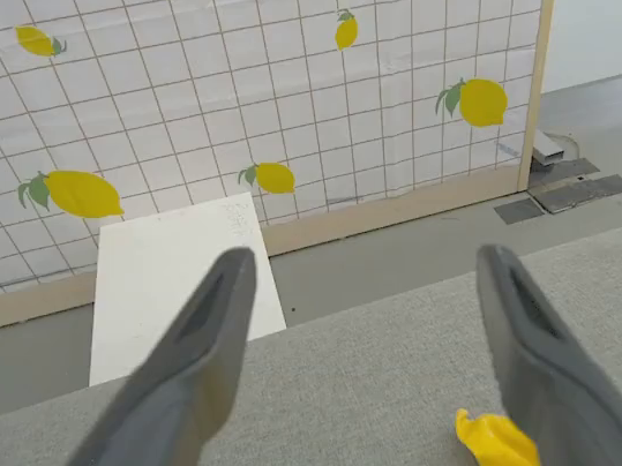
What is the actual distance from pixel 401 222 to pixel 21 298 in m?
0.601

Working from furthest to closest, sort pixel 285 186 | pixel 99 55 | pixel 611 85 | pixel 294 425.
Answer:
pixel 611 85, pixel 285 186, pixel 99 55, pixel 294 425

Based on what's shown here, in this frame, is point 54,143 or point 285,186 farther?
point 285,186

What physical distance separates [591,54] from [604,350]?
86.5 centimetres

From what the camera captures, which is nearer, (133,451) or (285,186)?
(133,451)

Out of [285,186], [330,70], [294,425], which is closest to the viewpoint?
[294,425]

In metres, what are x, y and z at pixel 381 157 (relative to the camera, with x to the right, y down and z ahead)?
(0.110, -0.116, 0.849)

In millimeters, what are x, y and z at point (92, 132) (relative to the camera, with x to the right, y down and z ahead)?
(-268, -126, 710)

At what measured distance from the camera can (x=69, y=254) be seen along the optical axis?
2.689ft

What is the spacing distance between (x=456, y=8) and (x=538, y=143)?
0.352 m

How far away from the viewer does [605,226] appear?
34.15 inches

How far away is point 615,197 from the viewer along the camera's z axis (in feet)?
3.036

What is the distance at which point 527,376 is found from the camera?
3.00 inches

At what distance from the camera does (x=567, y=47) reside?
96.9 centimetres

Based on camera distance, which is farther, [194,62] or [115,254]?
[115,254]

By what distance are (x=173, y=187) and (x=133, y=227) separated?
0.273 feet

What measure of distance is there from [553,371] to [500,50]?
2.620 feet

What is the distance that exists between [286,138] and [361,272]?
0.248 meters

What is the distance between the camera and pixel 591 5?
92.3 cm

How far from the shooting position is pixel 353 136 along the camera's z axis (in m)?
0.813

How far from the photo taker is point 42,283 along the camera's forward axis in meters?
0.839

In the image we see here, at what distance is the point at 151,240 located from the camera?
77.8 centimetres

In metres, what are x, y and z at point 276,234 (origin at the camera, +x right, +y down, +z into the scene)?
(-0.052, 0.002, 0.894)
